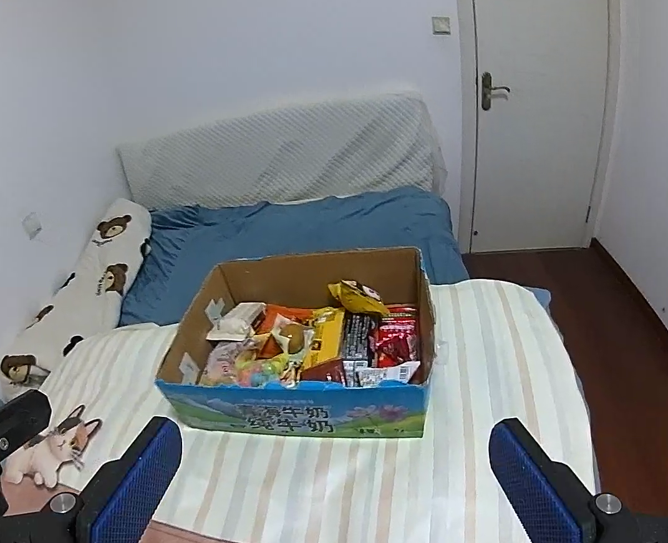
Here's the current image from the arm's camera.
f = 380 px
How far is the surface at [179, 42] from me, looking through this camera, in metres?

about 1.497m

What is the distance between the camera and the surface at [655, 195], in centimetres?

about 133.2cm

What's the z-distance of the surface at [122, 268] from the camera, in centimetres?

about 144.3cm

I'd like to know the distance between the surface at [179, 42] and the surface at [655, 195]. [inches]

about 92.7in

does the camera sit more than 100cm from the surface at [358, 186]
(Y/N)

Y

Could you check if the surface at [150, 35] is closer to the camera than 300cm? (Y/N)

Y

